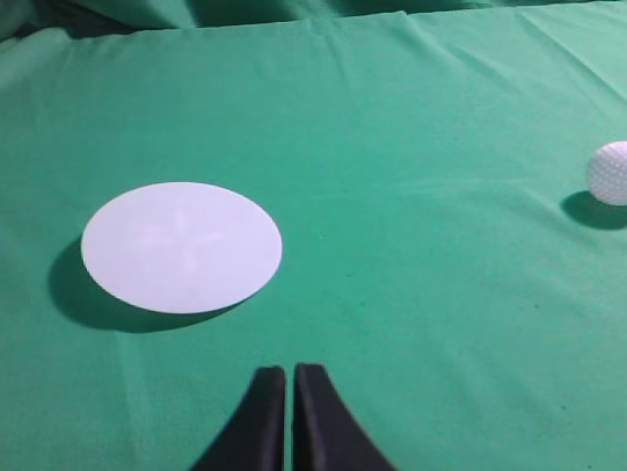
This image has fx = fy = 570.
Query: The ball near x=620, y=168 should sit in the middle of the final image. Trimming is not allowed, only adding canvas: which side, left or right?
Result: right
Query: If the image were rotated 180 degrees, which side would the ball be on, left or right?
Result: left
